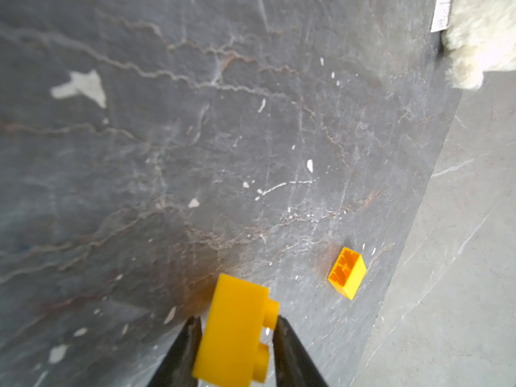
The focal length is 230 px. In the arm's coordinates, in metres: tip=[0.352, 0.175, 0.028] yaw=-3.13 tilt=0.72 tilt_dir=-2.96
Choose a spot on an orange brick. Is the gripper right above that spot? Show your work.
Orange brick: pixel (235, 332)
Where the gripper would land: (242, 327)
Error right in the image ≈ -0.009 m
Error up in the image ≈ 0.009 m (measured in the arm's xy plane; from this camera angle, the point appears below the landing spot)
Image right, in the arm's axes = (cos(yaw), sin(yaw)) = (cos(-3.13), sin(-3.13)) = (-1.000, -0.012)
Image up, in the arm's axes = (-sin(yaw), cos(yaw)) = (0.012, -1.000)
Move = error right × image right + error up × image up = -0.009 × (-1.000, -0.012) + 0.009 × (0.012, -1.000) = (0.009, -0.009) m
Target = tip + move = (0.352, 0.175) + (0.009, -0.009) = (0.361, 0.166) m
Distance to move = √(0.009² + (-0.009)²) = 0.013 m
Lined up (within 0.02 m)? 0.013 < 0.02, so yes
